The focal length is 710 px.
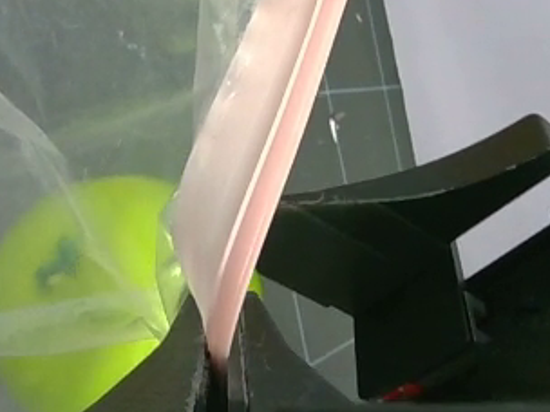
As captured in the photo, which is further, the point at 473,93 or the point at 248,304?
the point at 473,93

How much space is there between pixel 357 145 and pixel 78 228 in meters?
0.450

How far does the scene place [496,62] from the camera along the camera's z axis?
0.739 metres

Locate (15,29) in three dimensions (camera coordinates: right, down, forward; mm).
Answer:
(-97, -66, 260)

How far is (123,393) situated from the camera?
0.089 metres

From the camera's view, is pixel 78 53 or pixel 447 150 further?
pixel 447 150

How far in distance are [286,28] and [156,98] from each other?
0.133 m

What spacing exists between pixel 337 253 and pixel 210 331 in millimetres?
137

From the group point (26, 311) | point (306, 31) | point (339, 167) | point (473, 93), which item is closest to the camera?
point (306, 31)

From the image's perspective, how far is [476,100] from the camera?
0.758 metres

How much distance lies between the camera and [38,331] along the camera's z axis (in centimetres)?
24.3

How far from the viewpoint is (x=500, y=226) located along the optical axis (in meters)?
0.767

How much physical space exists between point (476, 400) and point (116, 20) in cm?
17.6

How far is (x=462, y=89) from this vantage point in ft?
2.511

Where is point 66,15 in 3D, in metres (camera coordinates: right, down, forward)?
(-0.077, -0.070, 0.258)

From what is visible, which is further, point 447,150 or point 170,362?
point 447,150

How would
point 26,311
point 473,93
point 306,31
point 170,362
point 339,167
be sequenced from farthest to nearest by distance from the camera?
point 473,93 > point 339,167 > point 26,311 > point 306,31 > point 170,362

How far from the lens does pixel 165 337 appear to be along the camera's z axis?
0.112 m

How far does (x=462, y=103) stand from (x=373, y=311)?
0.552m

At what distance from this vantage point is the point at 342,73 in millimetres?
663

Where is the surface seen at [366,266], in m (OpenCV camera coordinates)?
(0.032, 0.021, 0.251)

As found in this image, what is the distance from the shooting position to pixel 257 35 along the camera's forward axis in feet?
0.419
